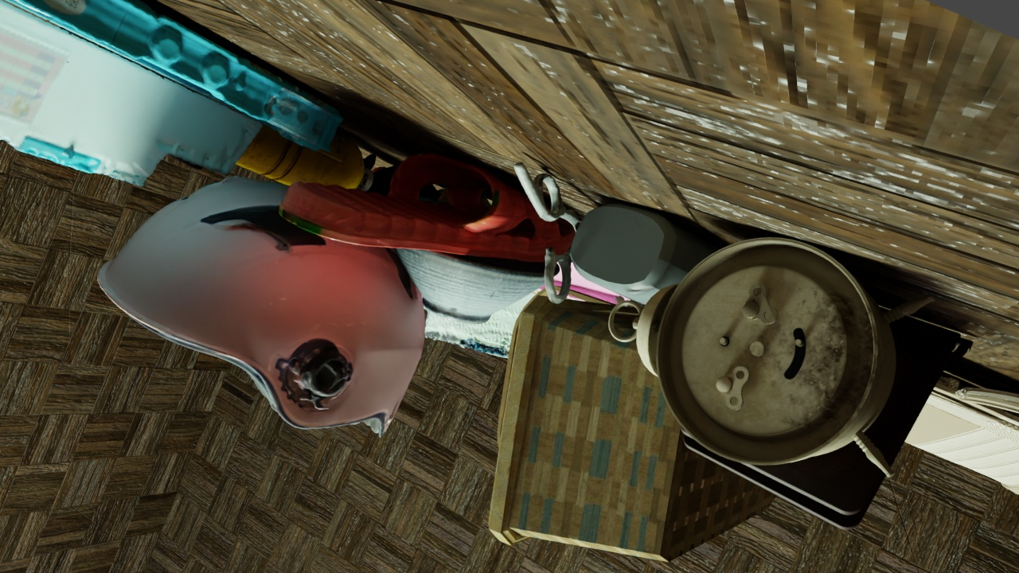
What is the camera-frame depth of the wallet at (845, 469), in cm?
35.2
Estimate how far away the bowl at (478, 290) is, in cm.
56.1
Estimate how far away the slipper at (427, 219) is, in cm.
51.8
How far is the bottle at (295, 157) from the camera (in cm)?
68.7
